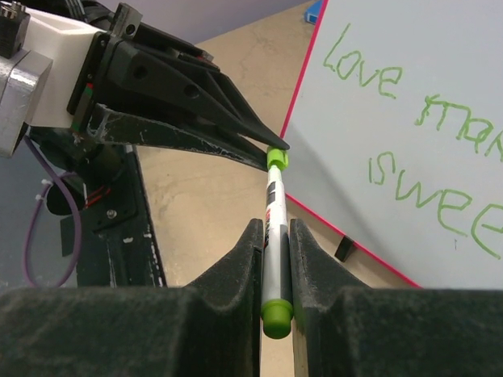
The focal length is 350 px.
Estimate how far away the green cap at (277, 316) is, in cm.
9.0
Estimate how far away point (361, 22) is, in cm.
34.6
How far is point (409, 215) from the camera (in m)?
0.363
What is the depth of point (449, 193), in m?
0.333
